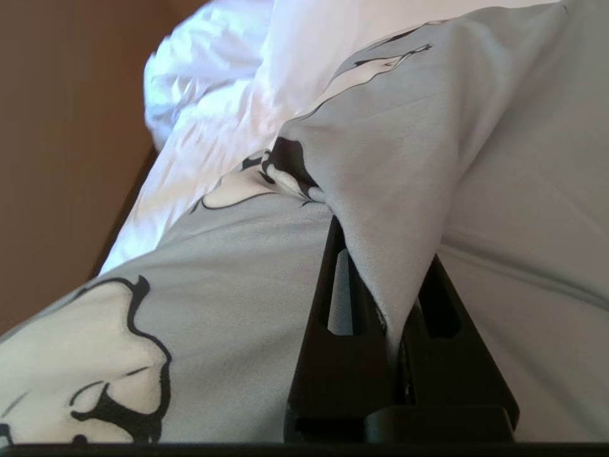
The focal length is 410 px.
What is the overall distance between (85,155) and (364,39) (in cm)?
149.9

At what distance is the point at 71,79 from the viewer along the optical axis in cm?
183.6

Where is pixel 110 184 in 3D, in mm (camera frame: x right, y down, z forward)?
(-872, -199, 1961)

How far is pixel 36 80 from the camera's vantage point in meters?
1.70

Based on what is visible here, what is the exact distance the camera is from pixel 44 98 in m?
1.72

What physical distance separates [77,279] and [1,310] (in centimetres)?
29.4

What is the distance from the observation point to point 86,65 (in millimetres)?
1909

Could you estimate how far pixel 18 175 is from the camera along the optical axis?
1.60m

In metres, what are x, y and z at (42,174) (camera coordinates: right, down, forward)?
(-0.993, -0.207, 1.677)

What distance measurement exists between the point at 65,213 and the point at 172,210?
1.05 m

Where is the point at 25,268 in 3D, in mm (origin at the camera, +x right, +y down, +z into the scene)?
(-997, 145, 1580)

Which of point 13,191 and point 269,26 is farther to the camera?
point 13,191

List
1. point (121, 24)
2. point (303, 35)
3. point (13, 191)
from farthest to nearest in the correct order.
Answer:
point (121, 24)
point (13, 191)
point (303, 35)

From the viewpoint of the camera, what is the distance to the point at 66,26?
1839 millimetres

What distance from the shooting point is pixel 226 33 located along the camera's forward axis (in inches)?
42.36

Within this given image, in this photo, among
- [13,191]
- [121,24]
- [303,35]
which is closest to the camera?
[303,35]

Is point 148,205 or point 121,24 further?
point 121,24

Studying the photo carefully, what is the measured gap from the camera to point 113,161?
198.9 centimetres

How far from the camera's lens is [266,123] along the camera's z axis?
96.6cm

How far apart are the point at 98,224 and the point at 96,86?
2.045ft

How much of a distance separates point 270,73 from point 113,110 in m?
1.36

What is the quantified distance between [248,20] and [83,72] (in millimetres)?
1179

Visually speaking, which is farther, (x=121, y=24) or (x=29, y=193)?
(x=121, y=24)
